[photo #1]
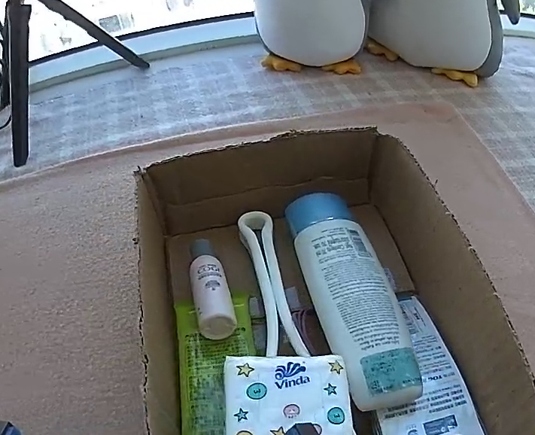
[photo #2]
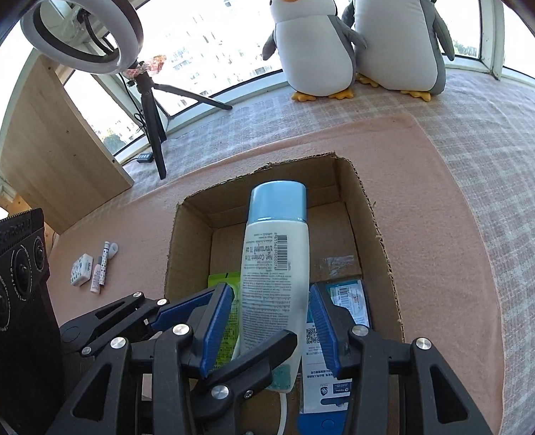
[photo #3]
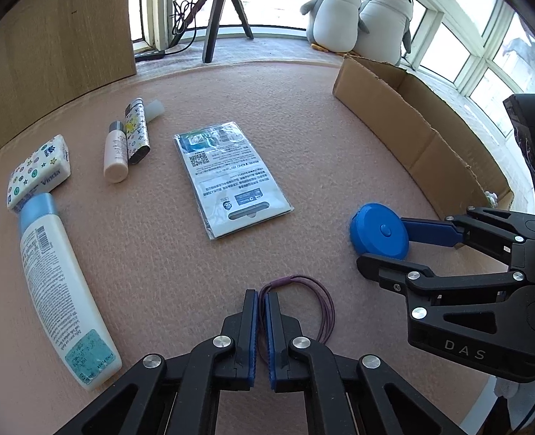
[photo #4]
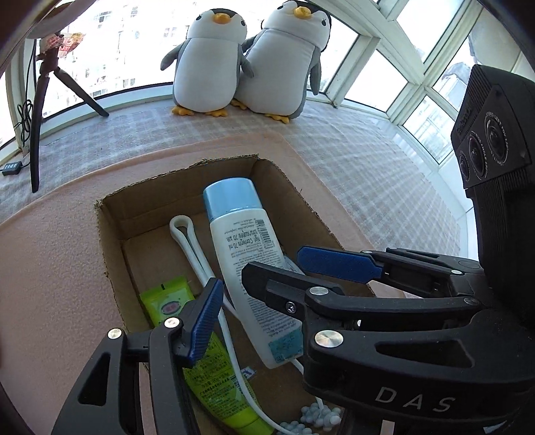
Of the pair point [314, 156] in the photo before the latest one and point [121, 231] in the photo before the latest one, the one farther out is point [314, 156] in the photo before the latest one.
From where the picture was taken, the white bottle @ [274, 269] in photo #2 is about 11 cm away.
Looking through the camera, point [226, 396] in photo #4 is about 11 cm away.
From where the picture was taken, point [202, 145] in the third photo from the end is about 38 cm away.
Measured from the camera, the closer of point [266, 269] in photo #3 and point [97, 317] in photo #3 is point [97, 317] in photo #3.
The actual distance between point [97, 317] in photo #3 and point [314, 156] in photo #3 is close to 20 cm.
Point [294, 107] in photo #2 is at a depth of 34 cm.
